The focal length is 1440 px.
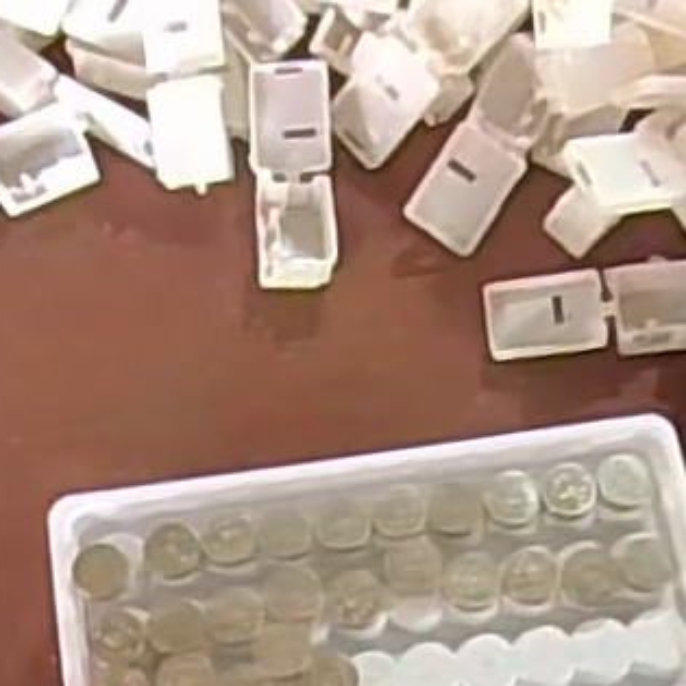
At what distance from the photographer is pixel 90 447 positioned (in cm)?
33.5

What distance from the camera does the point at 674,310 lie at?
1.119 ft

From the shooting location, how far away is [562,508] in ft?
0.96

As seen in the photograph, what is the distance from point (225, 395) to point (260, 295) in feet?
0.09

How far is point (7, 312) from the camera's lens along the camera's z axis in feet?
1.15

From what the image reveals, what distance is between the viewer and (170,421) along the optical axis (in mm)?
338

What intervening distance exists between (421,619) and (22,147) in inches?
6.36

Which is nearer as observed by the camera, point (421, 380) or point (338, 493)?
point (338, 493)

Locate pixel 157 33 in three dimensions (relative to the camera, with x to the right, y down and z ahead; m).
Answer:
(-0.046, -0.076, 0.362)

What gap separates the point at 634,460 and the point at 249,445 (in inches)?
3.54

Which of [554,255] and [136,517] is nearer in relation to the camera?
[136,517]

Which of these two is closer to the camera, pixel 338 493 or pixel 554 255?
pixel 338 493

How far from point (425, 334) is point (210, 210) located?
63 mm

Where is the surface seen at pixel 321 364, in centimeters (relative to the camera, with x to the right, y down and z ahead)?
(-0.5, 0.5, 34.5)

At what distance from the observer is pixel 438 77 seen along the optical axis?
35.7cm

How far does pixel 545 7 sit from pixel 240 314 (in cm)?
10.1

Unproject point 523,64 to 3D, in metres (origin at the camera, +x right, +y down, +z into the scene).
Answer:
(0.045, -0.069, 0.369)

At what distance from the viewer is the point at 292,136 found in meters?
0.36

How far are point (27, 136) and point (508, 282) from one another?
0.409 ft

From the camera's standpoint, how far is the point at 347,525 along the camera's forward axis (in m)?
0.29

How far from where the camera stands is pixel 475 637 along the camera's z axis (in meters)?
0.28
